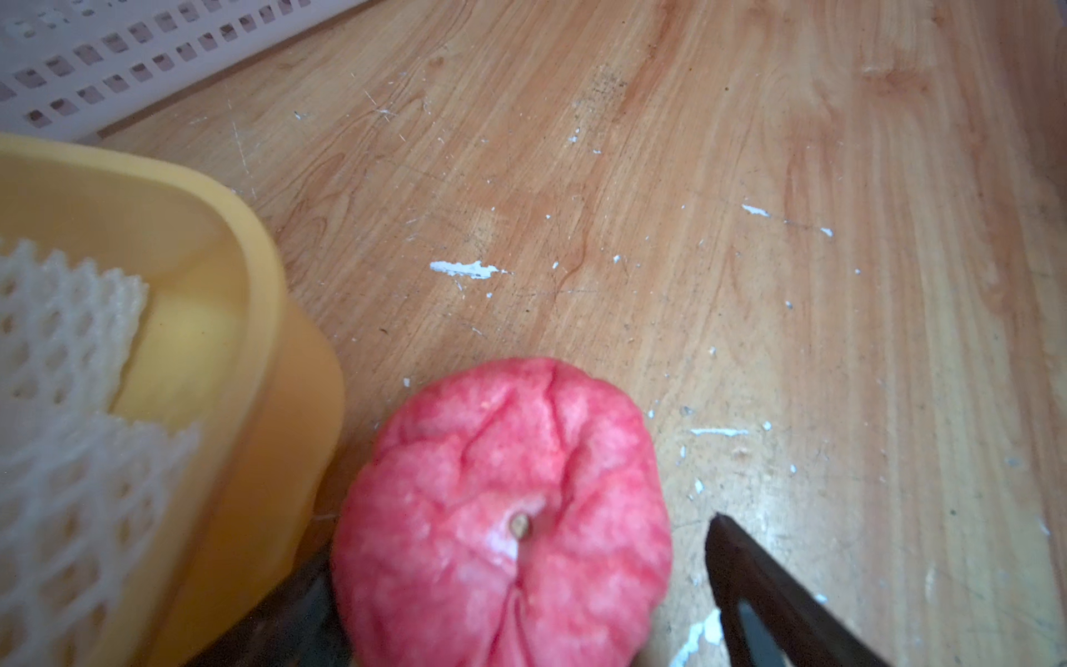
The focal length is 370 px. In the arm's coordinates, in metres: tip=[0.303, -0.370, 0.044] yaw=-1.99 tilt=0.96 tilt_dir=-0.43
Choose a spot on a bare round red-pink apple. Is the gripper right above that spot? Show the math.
Bare round red-pink apple: at (502, 540)
Spot straight below the gripper: (540, 533)
Offset right in the image ≈ -0.008 m
Offset up in the image ≈ -0.001 m
Image right, in the arm's axes = (cos(yaw), sin(yaw)) = (cos(-1.99), sin(-1.99)) = (-0.407, -0.913)
Image up, in the arm's axes = (-sin(yaw), cos(yaw)) = (0.913, -0.407)
Move = offset right × image right + offset up × image up = -0.008 × (-0.407, -0.913) + (-0.001) × (0.913, -0.407) = (0.002, 0.008) m
New position = tip + move = (0.303, -0.370) + (0.002, 0.008) = (0.305, -0.362) m
Distance to move = √(0.002² + 0.008²) = 0.008 m
Lined up (within 0.02 m)? 0.008 < 0.02, so yes
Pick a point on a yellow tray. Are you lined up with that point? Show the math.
Yellow tray: at (205, 378)
Spot straight below the gripper: (540, 533)
Offset right in the image ≈ -0.118 m
Offset up in the image ≈ 0.045 m
Image right, in the arm's axes = (cos(yaw), sin(yaw)) = (cos(-1.99), sin(-1.99)) = (-0.407, -0.913)
Image up, in the arm's axes = (-sin(yaw), cos(yaw)) = (0.913, -0.407)
Move = offset right × image right + offset up × image up = -0.118 × (-0.407, -0.913) + 0.045 × (0.913, -0.407) = (0.089, 0.089) m
New position = tip + move = (0.303, -0.370) + (0.089, 0.089) = (0.392, -0.281) m
Distance to move = √(0.089² + 0.089²) = 0.126 m
Lined up (within 0.02 m)? 0.126 ≥ 0.02, so no
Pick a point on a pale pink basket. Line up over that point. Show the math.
Pale pink basket: at (153, 38)
Spot straight below the gripper: (540, 533)
Offset right in the image ≈ -0.173 m
Offset up in the image ≈ 0.181 m
Image right, in the arm's axes = (cos(yaw), sin(yaw)) = (cos(-1.99), sin(-1.99)) = (-0.407, -0.913)
Image up, in the arm's axes = (-sin(yaw), cos(yaw)) = (0.913, -0.407)
Move = offset right × image right + offset up × image up = -0.173 × (-0.407, -0.913) + 0.181 × (0.913, -0.407) = (0.236, 0.084) m
New position = tip + move = (0.303, -0.370) + (0.236, 0.084) = (0.539, -0.286) m
Distance to move = √(0.236² + 0.084²) = 0.251 m
Lined up before moving (within 0.02 m)? 0.251 ≥ 0.02, so no
